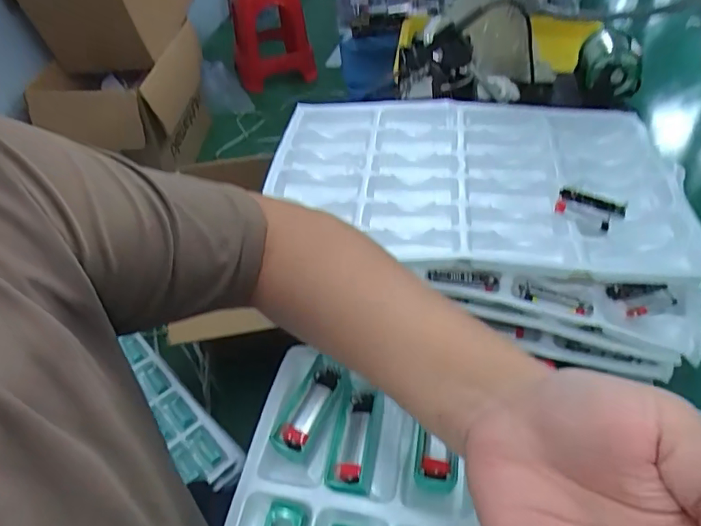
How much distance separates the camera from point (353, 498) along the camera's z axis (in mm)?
330

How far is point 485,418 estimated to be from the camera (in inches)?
9.32

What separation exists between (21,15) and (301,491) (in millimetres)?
2483

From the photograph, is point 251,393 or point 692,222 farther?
point 251,393

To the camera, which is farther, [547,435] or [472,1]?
[472,1]

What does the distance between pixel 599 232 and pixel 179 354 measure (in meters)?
1.211

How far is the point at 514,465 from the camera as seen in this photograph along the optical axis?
0.709ft

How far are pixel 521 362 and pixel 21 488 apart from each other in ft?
0.754

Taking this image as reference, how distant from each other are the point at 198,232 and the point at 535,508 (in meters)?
0.238

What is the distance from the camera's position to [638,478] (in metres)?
0.189

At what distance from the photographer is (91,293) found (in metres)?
0.263

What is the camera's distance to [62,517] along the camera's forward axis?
226 millimetres

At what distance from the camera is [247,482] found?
1.123 ft

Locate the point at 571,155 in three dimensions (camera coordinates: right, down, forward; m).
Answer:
(0.271, -0.132, 0.633)

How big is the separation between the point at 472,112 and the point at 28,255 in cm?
59.4

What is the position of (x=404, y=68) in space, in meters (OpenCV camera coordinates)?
(0.078, -0.281, 0.741)

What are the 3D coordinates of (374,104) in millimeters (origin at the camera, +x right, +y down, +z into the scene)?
(34, -225, 724)

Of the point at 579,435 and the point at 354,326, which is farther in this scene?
the point at 354,326

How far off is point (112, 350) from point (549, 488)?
23.7 centimetres

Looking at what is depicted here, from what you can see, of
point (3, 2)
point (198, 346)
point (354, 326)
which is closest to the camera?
point (354, 326)

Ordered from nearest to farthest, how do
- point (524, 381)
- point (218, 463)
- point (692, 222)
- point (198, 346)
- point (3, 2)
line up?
point (524, 381), point (692, 222), point (218, 463), point (198, 346), point (3, 2)

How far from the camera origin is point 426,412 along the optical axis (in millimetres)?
269

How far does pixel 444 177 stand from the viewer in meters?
0.610
